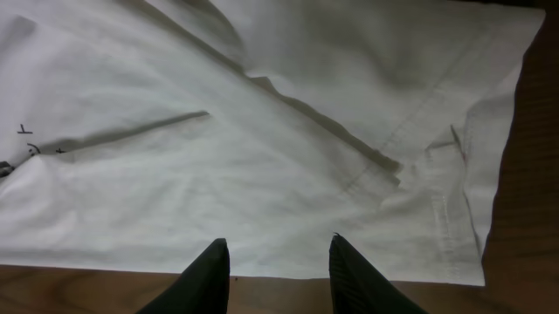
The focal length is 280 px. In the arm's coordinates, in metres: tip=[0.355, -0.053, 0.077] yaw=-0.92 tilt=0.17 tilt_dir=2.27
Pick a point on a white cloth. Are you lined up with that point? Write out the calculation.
White cloth: pixel (173, 177)
Where the gripper would land: (302, 154)
Error right in the picture: about -0.092 m
Error up in the picture: about -0.028 m
Picture right, in the arm's axes = (cos(yaw), sin(yaw)) = (cos(-0.92), sin(-0.92)) = (0.606, -0.796)
Picture up, in the arm's axes = (-sin(yaw), cos(yaw)) = (0.796, 0.606)
Move = error right * picture right + error up * picture up = -0.092 * (0.606, -0.796) + (-0.028) * (0.796, 0.606) = (-0.078, 0.056) m
Target = tip + move = (0.355, -0.053) + (-0.078, 0.056) = (0.277, 0.003) m
Length of the move = sqrt((-0.078)^2 + 0.056^2) = 0.096 m
Lined up (within 0.02 m)? 0.096 >= 0.02, so no
